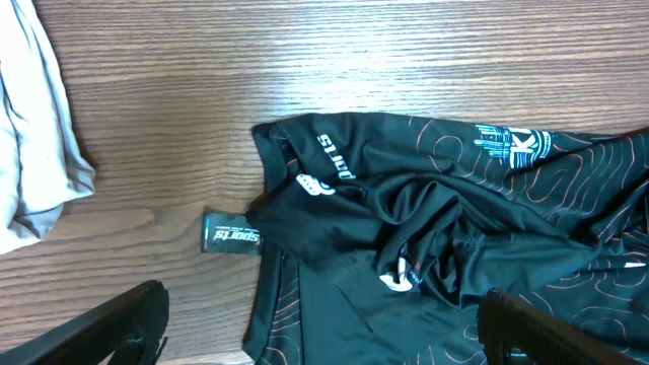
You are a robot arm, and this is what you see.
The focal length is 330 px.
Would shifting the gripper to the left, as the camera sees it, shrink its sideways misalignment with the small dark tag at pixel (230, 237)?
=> yes
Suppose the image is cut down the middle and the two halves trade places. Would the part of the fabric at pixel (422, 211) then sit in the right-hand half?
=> no
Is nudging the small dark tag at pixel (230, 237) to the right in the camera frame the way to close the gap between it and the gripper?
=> yes
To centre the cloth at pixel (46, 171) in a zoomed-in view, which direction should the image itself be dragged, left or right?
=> right
